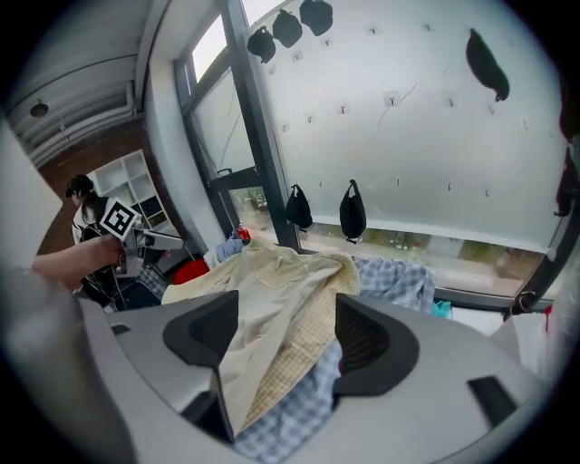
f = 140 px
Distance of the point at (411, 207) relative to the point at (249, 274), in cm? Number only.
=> 79
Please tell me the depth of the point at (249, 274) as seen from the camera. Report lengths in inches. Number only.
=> 15
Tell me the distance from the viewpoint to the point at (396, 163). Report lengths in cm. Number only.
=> 48
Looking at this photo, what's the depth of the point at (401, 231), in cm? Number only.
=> 61
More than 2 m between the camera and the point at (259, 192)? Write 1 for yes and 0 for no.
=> 0
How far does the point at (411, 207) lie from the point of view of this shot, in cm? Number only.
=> 54
